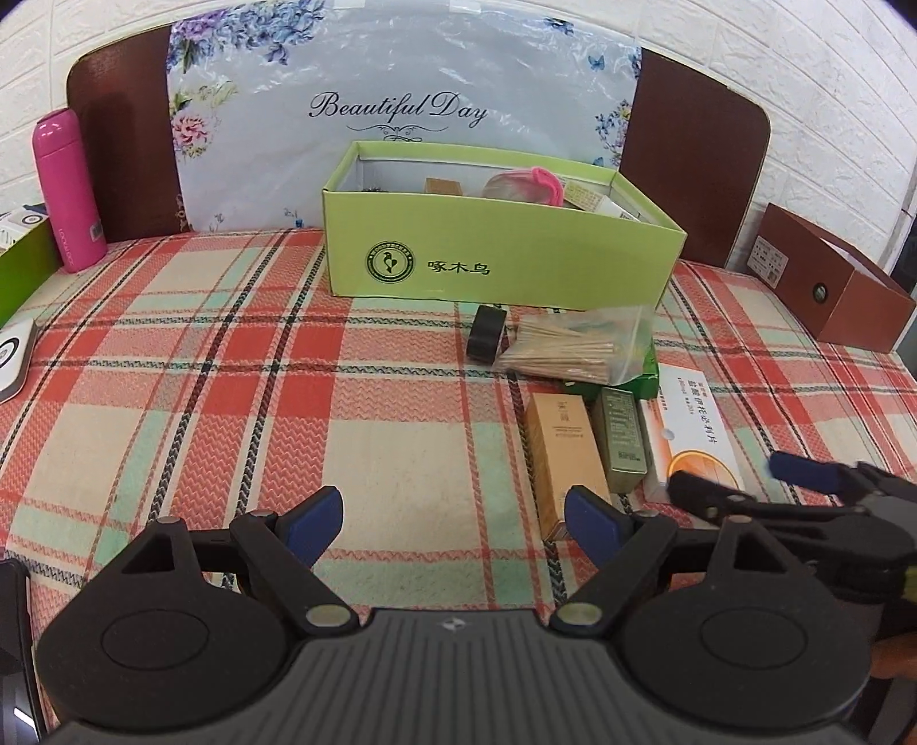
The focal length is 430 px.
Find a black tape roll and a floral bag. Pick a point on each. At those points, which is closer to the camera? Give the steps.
Black tape roll: pixel (486, 340), depth ≈ 26.3 cm
Floral bag: pixel (402, 114), depth ≈ 35.3 cm
Compare the depths: 26.3 < 35.3
Answer: black tape roll
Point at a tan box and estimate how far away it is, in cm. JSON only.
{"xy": [564, 453], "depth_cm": 20.8}
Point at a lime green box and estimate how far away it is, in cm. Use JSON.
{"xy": [498, 269], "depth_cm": 31.1}
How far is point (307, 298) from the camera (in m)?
0.315
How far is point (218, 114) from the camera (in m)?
0.318
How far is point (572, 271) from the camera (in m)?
0.314
